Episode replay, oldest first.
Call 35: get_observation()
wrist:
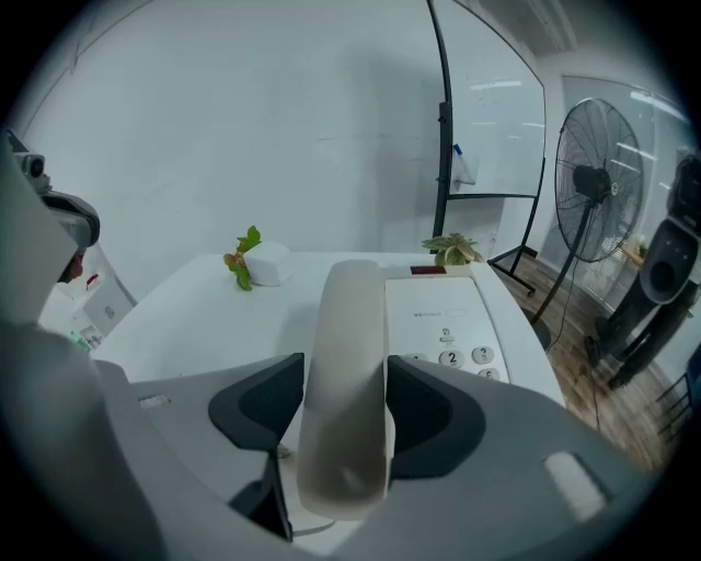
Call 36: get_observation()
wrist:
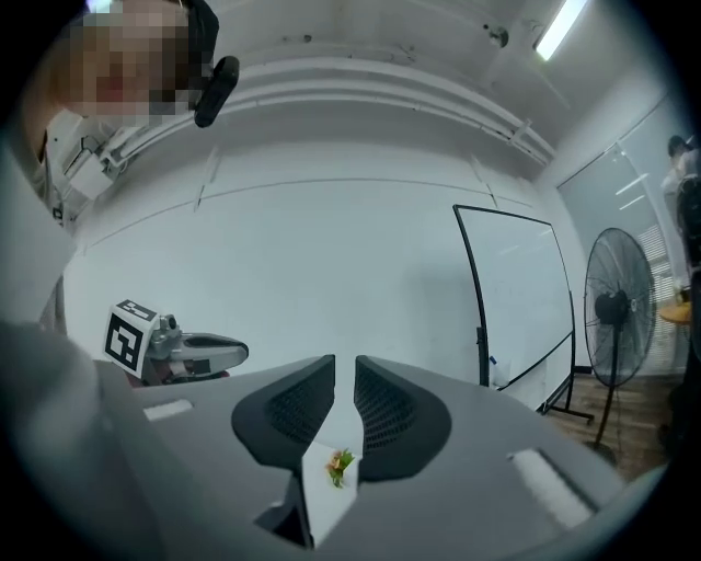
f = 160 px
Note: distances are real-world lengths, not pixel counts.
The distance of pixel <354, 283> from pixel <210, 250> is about 916 millimetres.
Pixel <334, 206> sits 973 millimetres from the camera.
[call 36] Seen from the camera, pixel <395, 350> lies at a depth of 810 millimetres.
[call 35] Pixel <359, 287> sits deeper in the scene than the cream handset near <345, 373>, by 35 millimetres.
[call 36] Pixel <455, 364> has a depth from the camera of 807 millimetres.
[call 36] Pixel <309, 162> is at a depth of 1058 millimetres.
